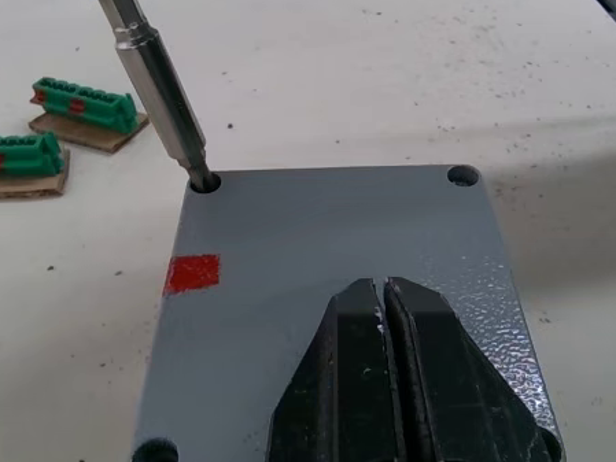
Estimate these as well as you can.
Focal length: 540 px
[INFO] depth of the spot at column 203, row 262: 119 mm
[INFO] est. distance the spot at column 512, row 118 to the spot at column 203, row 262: 178 mm
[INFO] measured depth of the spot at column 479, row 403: 63 mm
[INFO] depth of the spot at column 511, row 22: 305 mm
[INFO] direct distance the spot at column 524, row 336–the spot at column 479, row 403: 41 mm
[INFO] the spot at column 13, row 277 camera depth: 189 mm
